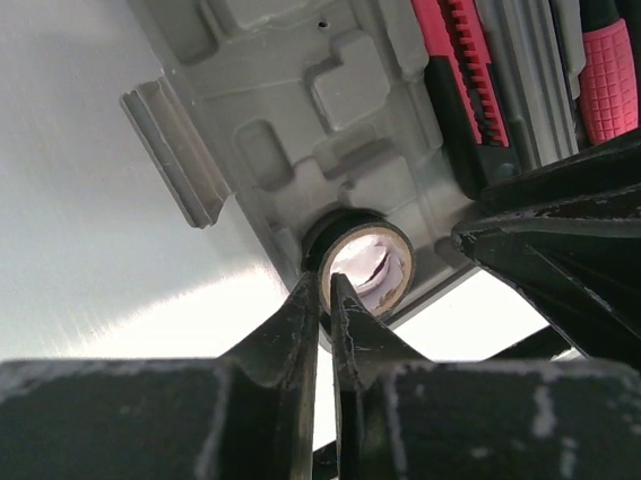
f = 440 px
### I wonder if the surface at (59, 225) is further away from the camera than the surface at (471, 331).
Nope

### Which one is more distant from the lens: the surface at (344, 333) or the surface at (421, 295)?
The surface at (421, 295)

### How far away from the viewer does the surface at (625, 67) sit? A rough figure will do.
Roughly 180 mm

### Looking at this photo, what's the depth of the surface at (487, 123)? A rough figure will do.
Roughly 171 mm

